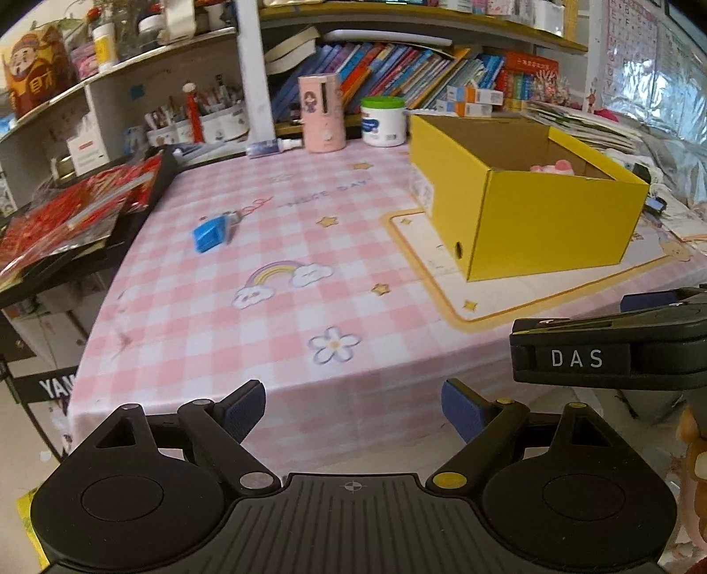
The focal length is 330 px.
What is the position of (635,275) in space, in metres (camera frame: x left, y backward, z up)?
(-0.365, -0.314, 0.038)

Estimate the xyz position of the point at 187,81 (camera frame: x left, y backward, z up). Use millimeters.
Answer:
(477, -688, 636)

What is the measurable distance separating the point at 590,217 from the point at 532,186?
0.311ft

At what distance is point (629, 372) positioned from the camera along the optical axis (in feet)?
0.263

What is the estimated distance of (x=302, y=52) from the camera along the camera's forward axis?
55.1 centimetres

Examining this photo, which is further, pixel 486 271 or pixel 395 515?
pixel 486 271

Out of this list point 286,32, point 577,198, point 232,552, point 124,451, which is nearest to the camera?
point 232,552

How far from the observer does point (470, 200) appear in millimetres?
270

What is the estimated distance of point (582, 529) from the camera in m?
0.038

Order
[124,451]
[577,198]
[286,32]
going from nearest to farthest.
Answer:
1. [124,451]
2. [577,198]
3. [286,32]

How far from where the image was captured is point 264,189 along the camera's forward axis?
1.622ft

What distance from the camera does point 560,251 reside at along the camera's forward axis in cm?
29.8

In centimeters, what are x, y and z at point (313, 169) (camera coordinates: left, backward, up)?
(7.2, -54.0, 23.7)

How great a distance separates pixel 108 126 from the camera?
567mm

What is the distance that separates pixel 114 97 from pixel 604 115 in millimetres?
1444

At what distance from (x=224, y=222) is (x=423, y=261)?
0.246 m

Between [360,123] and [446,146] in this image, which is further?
[360,123]

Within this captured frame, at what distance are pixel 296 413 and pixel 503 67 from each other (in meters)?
0.982

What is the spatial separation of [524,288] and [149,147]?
71.1 cm

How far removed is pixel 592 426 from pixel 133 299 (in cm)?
40.9

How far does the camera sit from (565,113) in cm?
54.7

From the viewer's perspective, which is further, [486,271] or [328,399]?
[486,271]

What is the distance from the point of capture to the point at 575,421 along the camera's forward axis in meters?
0.076
